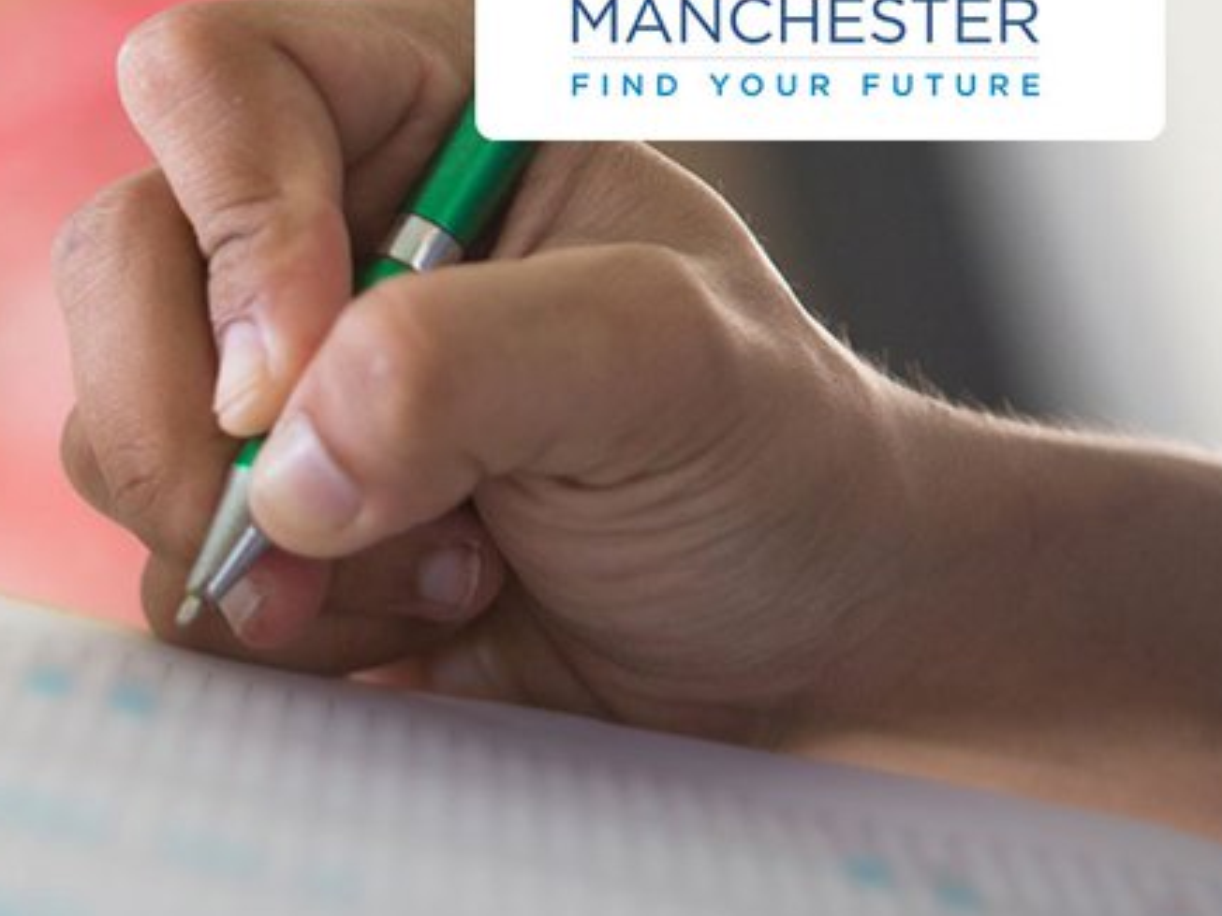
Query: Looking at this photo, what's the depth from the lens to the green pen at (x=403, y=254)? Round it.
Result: 15 inches
